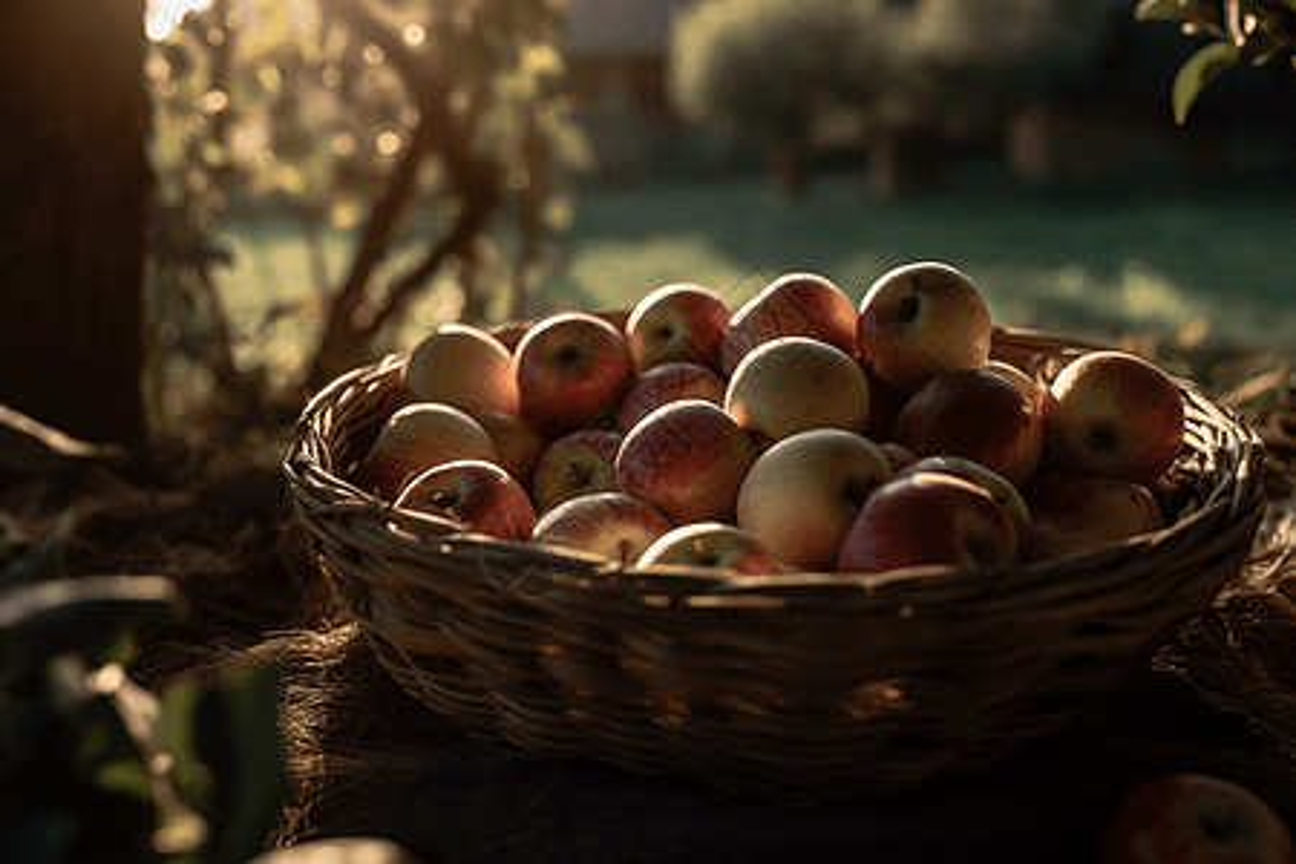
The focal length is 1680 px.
The surface at (x=807, y=456) lies at roughly 74 centimeters from the camera.
Measured in 3D, the distance from the wicker basket near (x=767, y=637) to the surface at (x=131, y=329) is 68 centimeters.
From where the picture was taken, the pile of apple is about 82 centimeters away.
The camera's distance to the wicker basket comes out to 62 centimeters.
As the crow flies, the pile of apple near (x=781, y=430) to the green leaf near (x=1199, y=76) is 31 centimeters.
Of the green leaf near (x=1199, y=76) and the surface at (x=131, y=329), the one with the larger depth is the surface at (x=131, y=329).
From the viewpoint of this photo, the surface at (x=591, y=612) is 63 centimeters away.
